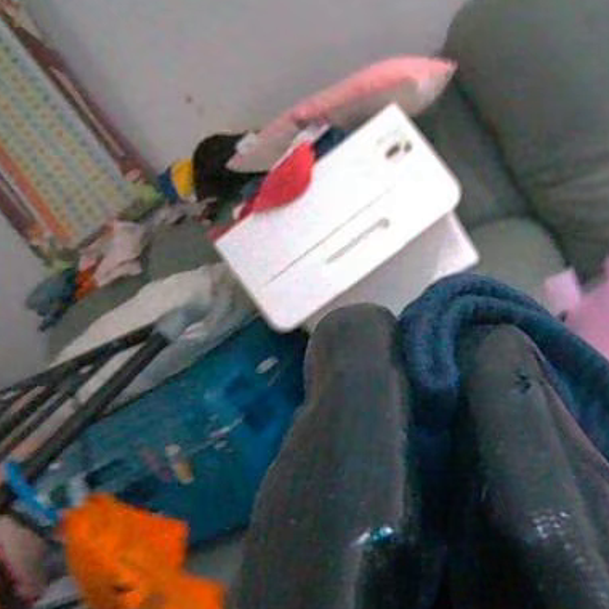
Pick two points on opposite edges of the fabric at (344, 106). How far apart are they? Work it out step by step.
Physical size: about 44.3 cm
Endpoints: (240, 145), (454, 67)
Size in the image = sqrt((454 - 240)^2 + (145 - 67)^2) = 228 px
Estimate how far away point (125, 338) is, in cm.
76.5
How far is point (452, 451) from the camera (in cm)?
7.5
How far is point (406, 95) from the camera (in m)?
1.090
